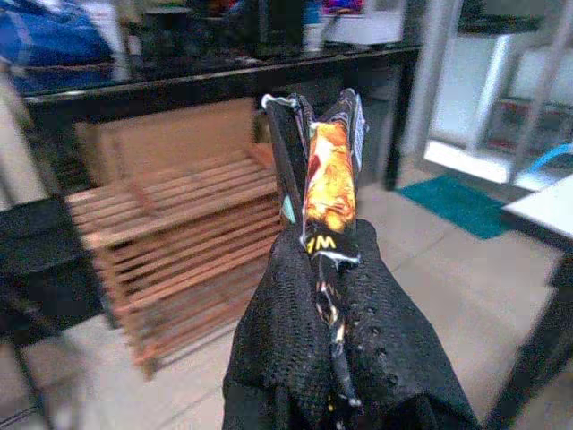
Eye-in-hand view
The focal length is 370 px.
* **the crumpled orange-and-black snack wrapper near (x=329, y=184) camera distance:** 8.3 cm
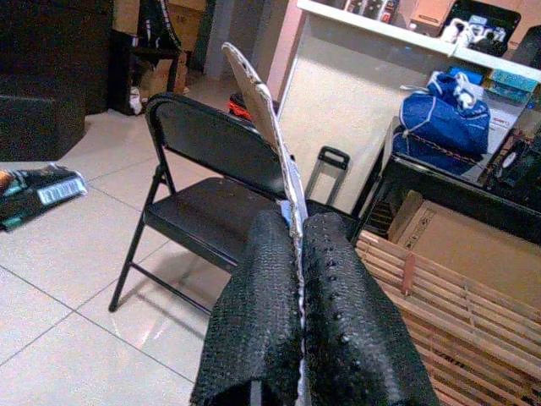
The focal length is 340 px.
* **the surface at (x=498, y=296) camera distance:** 86.4 cm
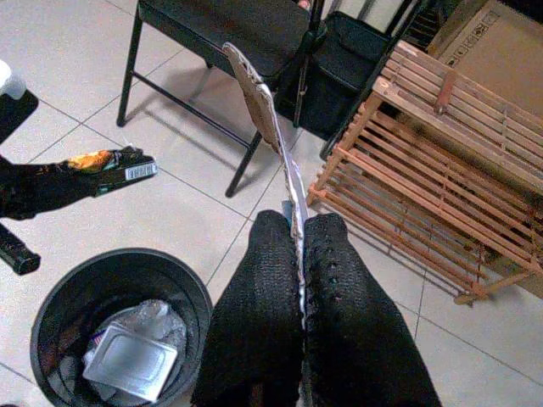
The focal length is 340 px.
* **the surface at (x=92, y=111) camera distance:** 98.0 cm
